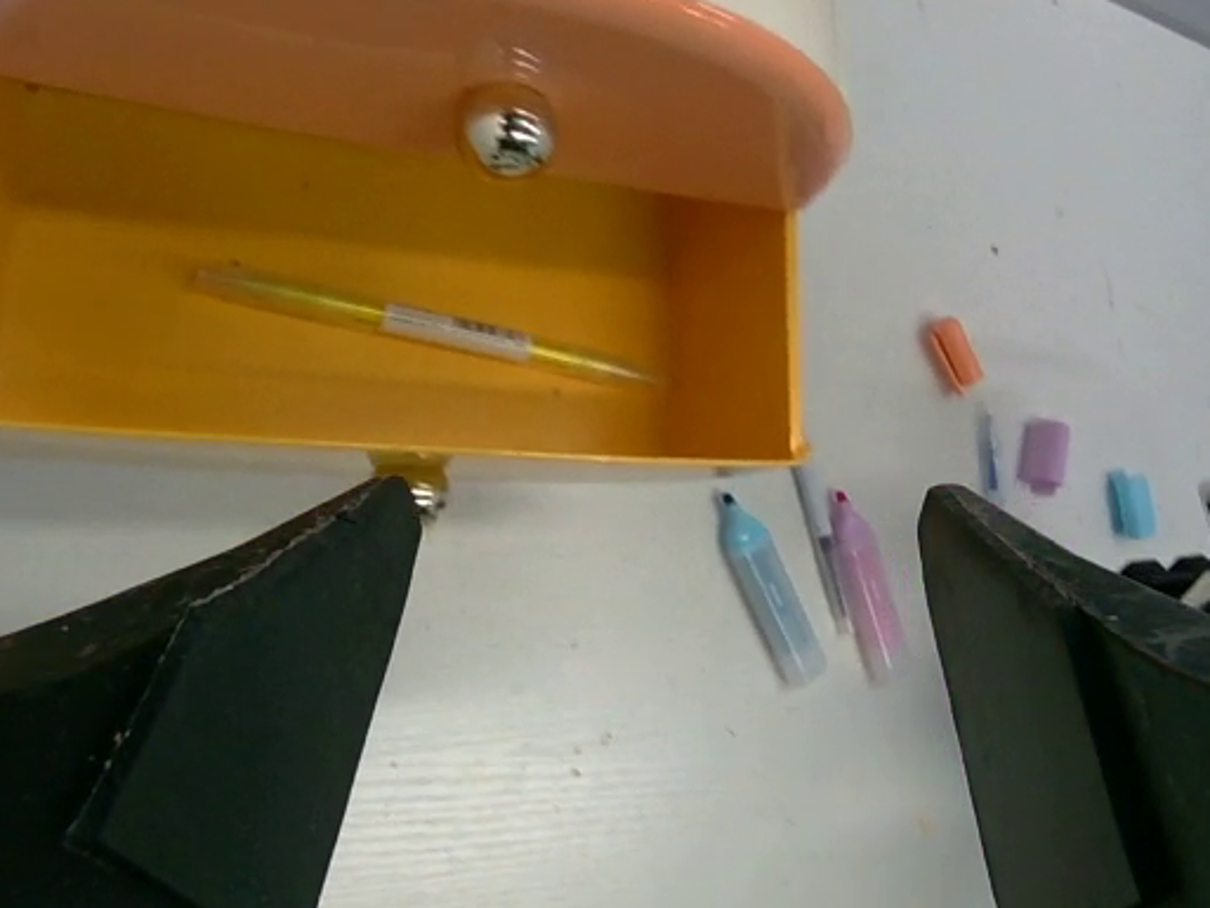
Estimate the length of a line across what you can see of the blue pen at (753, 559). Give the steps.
Real size ~ 10.3 cm
Edge pixels: (724, 494), (807, 679)
Size in pixels = sqrt((807 - 724)**2 + (679 - 494)**2) = 203 px
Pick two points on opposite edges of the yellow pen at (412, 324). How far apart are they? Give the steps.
Real size ~ 14.9 cm
Edge pixels: (197, 275), (650, 379)
Size in pixels = sqrt((650 - 197)**2 + (379 - 275)**2) = 465 px
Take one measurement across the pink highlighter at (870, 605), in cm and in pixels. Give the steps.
Real size ~ 10.2 cm
Edge pixels: (837, 491), (890, 674)
Size in pixels = sqrt((890 - 837)**2 + (674 - 491)**2) = 191 px
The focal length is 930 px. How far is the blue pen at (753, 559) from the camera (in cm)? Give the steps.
Distance from the camera = focal length * real size / size in pixels = 930 * 10.3 / 203 = 47.2 cm
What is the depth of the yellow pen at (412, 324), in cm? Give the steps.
Distance from the camera = focal length * real size / size in pixels = 930 * 14.9 / 465 = 29.8 cm
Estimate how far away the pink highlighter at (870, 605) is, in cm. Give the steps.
Distance from the camera = focal length * real size / size in pixels = 930 * 10.2 / 191 = 49.7 cm
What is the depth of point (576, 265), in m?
0.330
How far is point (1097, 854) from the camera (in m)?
0.084
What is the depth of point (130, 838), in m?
0.079
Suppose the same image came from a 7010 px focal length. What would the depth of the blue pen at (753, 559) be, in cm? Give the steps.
Distance from the camera = focal length * real size / size in pixels = 7010 * 10.3 / 203 = 355.7 cm
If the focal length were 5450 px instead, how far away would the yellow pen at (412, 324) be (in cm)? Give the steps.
Distance from the camera = focal length * real size / size in pixels = 5450 * 14.9 / 465 = 174.6 cm
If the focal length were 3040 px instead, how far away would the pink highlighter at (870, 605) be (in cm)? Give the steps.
Distance from the camera = focal length * real size / size in pixels = 3040 * 10.2 / 191 = 162.3 cm
